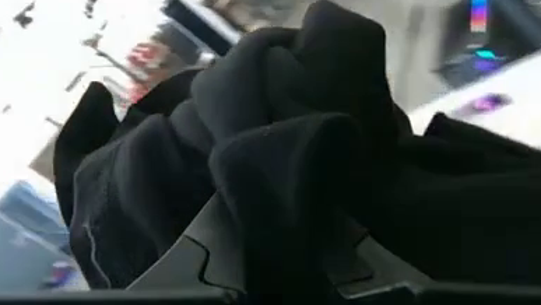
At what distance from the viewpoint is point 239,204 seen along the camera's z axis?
0.09 m

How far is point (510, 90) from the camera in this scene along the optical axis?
2.299 feet

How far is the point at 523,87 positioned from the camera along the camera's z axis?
0.68 metres

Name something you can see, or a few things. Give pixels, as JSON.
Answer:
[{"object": "black garment", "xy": [292, 135]}]

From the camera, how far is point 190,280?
0.201ft

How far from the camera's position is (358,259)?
2.75 inches

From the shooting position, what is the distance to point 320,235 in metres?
0.08
